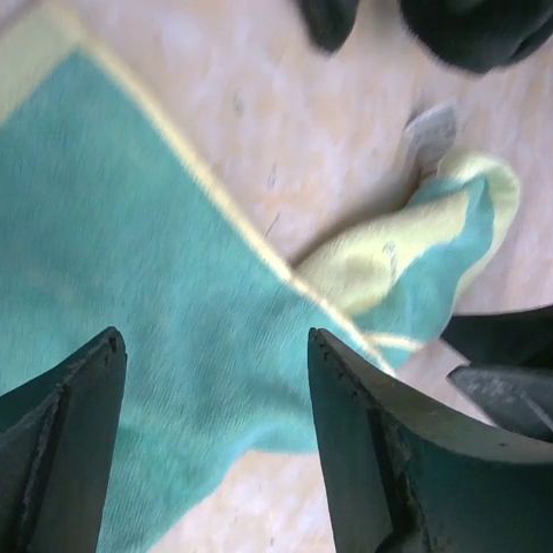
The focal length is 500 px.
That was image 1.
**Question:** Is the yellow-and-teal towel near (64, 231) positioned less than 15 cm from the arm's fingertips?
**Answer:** yep

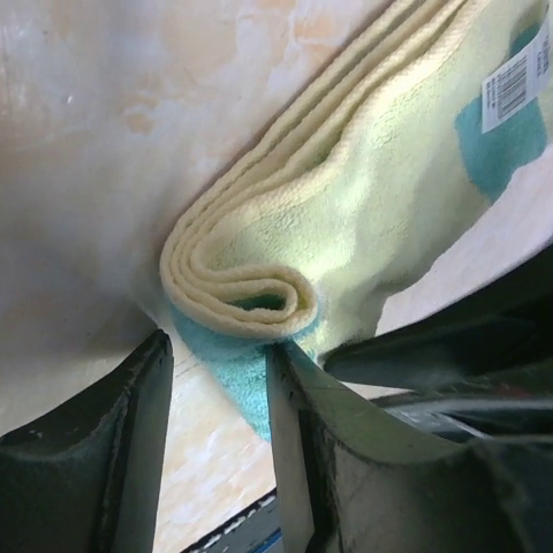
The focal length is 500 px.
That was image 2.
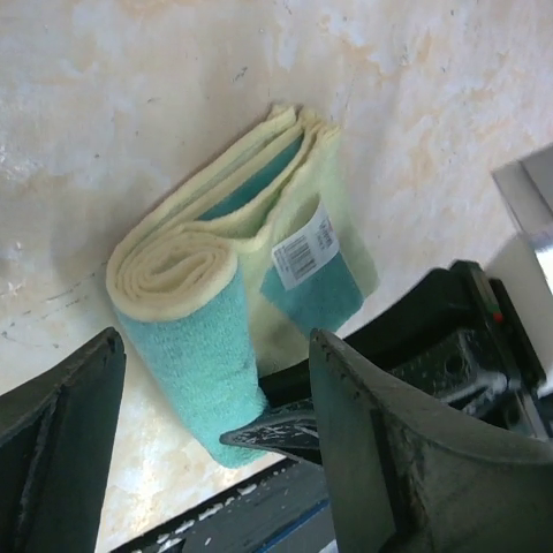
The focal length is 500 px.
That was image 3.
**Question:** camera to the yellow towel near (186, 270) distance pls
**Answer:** It's roughly 17.7 cm from the lens.

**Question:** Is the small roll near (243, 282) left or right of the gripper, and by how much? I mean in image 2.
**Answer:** My estimate is 0.7 cm right.

